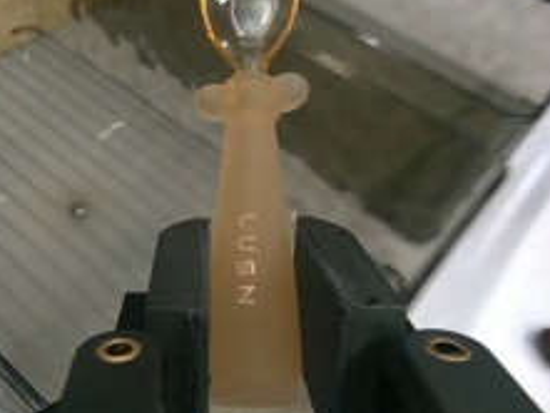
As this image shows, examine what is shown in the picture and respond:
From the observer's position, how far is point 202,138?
0.892 feet

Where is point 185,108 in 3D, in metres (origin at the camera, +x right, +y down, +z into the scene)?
(-0.047, -0.050, 0.277)

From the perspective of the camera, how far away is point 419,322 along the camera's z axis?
23.3 centimetres

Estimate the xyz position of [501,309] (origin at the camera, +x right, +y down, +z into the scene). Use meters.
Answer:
(0.097, 0.045, 0.248)

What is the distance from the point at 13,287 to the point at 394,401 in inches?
6.92

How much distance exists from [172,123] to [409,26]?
181 mm

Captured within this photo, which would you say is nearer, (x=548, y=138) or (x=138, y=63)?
(x=138, y=63)

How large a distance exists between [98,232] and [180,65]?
3.62 inches

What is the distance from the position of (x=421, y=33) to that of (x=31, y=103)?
0.25 m

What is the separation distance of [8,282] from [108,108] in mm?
109

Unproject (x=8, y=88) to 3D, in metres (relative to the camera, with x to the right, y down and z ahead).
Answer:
(-0.139, -0.062, 0.267)

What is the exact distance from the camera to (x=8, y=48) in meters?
0.29

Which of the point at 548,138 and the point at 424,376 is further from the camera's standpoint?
the point at 548,138

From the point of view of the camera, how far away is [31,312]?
19.6 cm

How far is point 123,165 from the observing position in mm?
250

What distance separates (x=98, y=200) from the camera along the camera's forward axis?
9.26 inches

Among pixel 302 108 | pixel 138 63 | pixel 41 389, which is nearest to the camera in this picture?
pixel 41 389

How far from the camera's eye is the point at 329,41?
0.22 meters

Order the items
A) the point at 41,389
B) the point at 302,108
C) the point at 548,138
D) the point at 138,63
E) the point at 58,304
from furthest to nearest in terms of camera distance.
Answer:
the point at 548,138 > the point at 138,63 > the point at 302,108 > the point at 58,304 > the point at 41,389

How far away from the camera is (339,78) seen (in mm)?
217

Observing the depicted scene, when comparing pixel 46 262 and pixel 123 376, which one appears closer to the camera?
pixel 123 376

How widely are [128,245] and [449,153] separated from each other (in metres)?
0.13

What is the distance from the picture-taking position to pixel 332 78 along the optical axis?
21.9 centimetres
